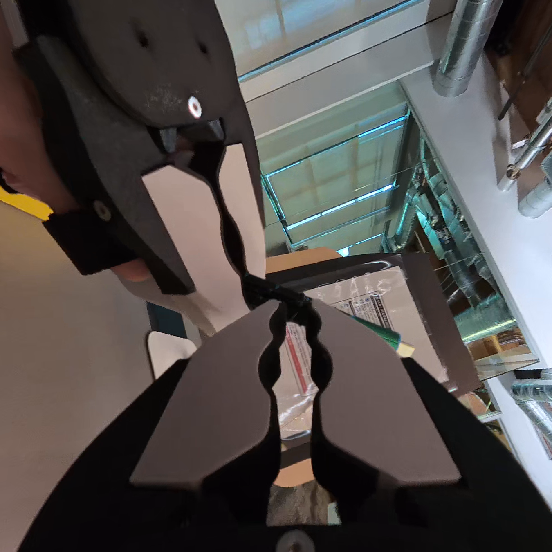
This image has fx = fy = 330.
Question: I'd like to know how much farther the point at 454,39 is than the point at 482,492 from where the camera is. (in cm)
Answer: 274.4 cm.

Question: I'd like to know how much farther the point at 256,361 is than the point at 209,545 from where the camera is. (in cm)
Answer: 4.7 cm.

Question: I'd like to know how much farther the point at 376,31 is than the point at 95,547 from where the camera is. (in cm)
Answer: 321.6 cm.

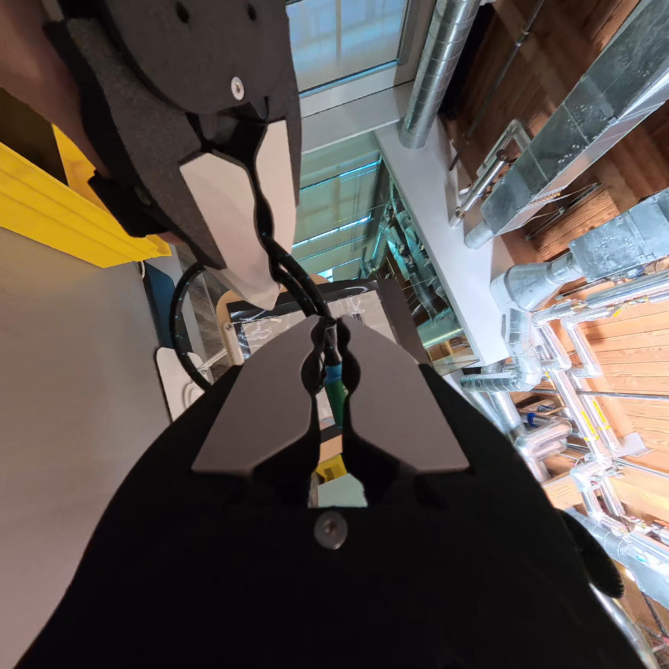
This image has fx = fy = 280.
Question: I'd like to know how much farther the point at 621,190 is than the point at 599,583 from where the camera is. (in cm)
Answer: 37.3 cm.

Question: I'd like to know how much farther the point at 424,190 is than the yellow bin at 54,202 from where the camera is. (in cm)
Answer: 282.1 cm.

Question: I'd like to know how much farther the point at 414,58 is than the point at 262,169 from where the camera is. (in cm)
Answer: 285.0 cm.

